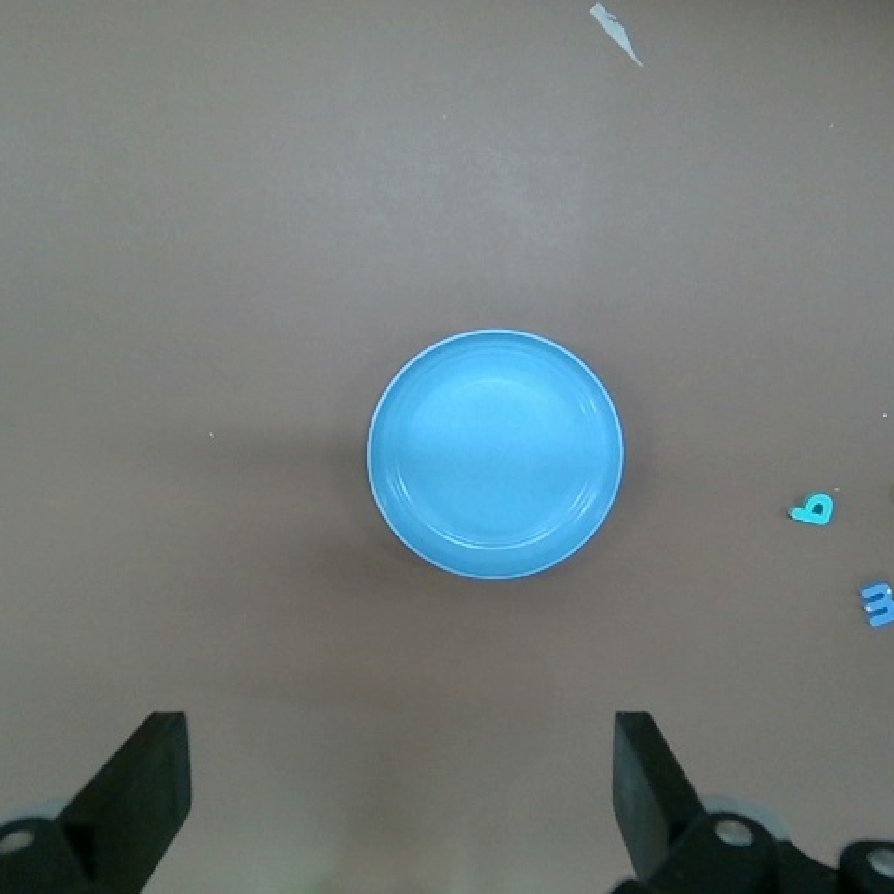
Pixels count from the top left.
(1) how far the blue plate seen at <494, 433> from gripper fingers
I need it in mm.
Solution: 414mm
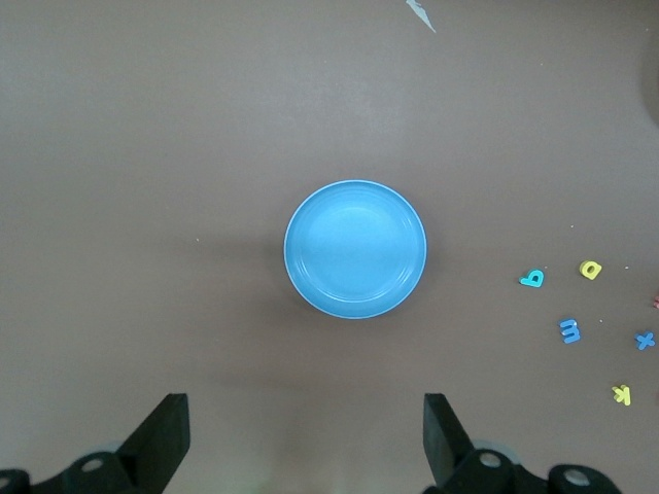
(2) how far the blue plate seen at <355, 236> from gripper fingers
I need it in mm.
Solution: 411mm
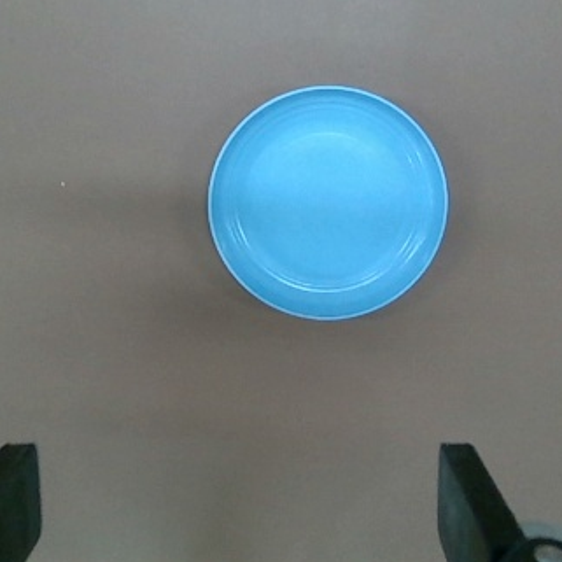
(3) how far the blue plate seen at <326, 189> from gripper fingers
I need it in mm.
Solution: 418mm
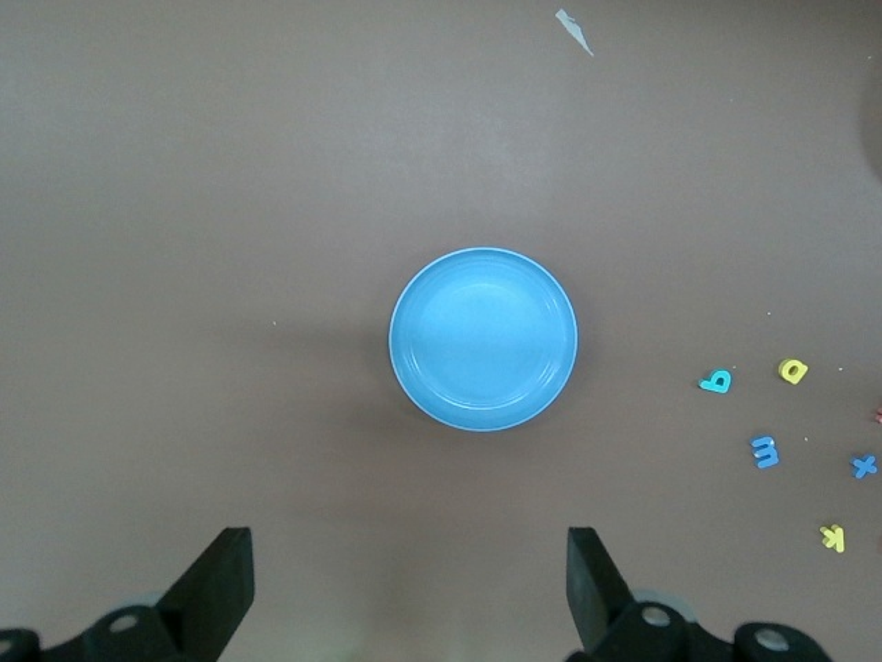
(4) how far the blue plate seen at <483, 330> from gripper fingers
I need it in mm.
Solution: 418mm
